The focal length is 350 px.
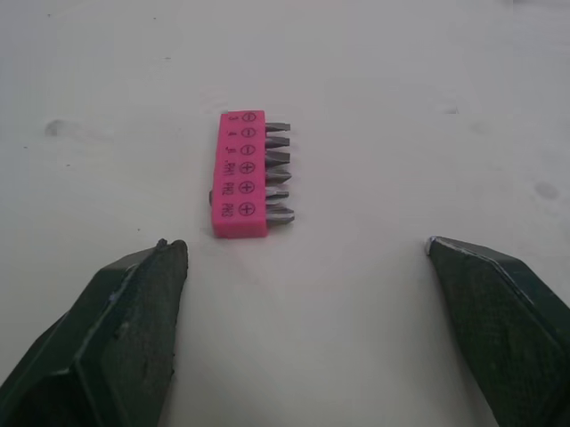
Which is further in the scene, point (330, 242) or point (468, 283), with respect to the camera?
point (330, 242)

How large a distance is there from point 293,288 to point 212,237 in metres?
0.029

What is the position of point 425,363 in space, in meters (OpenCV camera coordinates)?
(0.034, 0.036, 0.085)

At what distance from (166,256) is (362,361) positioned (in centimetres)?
5.3

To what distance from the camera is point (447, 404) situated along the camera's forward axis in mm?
80

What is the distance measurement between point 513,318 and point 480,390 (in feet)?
0.093

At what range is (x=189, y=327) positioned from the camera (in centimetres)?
9.1

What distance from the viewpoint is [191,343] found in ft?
0.291

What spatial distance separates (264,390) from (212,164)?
73mm

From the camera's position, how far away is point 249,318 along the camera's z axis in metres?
0.092

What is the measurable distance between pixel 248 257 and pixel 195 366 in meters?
0.032

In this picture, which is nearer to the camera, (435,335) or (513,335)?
(513,335)

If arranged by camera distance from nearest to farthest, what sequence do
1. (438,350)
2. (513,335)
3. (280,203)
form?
(513,335)
(438,350)
(280,203)

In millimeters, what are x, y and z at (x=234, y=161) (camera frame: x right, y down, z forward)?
(-17, -17, 111)

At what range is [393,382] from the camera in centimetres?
8.2

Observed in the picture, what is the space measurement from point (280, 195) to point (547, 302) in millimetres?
72

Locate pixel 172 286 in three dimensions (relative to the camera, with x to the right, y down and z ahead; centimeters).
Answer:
(-2.9, 1.8, 8.8)

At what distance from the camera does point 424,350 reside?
8.7 cm

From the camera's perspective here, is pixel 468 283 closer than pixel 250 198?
Yes

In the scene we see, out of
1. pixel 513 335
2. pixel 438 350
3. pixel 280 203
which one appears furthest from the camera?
pixel 280 203

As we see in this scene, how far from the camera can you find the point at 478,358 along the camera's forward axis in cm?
7.6

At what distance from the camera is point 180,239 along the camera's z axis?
0.106 m

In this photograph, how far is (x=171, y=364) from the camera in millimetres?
82
